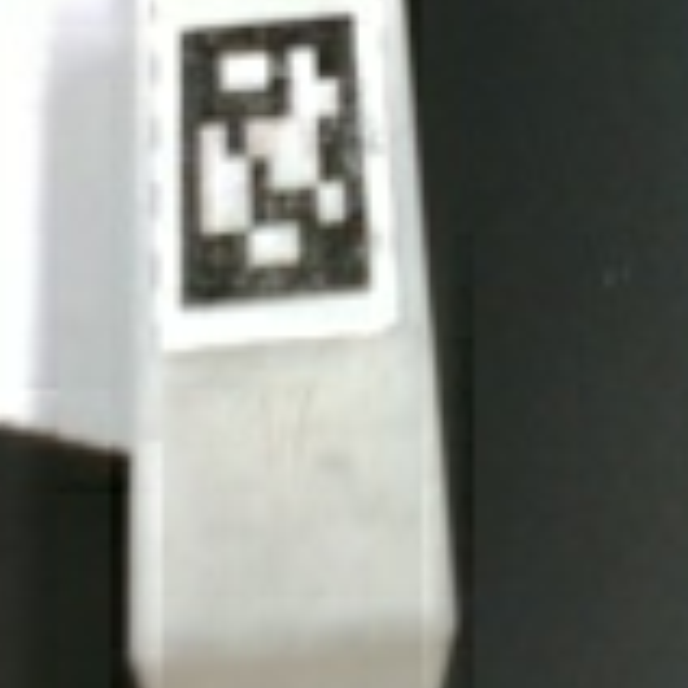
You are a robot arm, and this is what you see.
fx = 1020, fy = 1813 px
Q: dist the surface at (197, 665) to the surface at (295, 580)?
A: 0.4in
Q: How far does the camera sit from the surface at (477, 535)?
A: 5.2in
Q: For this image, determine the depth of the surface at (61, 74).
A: 5.8in
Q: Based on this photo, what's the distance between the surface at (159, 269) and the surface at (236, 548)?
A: 0.8in
